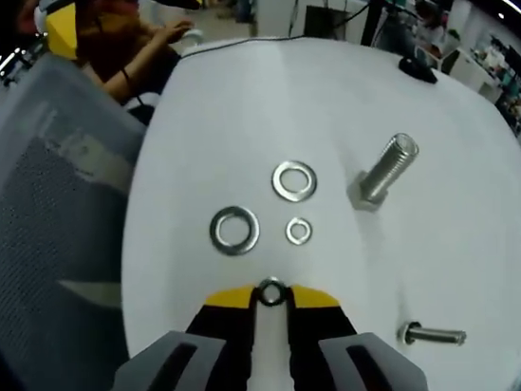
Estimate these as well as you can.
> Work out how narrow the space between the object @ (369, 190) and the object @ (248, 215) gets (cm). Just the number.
7
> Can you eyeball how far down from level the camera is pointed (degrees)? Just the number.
63
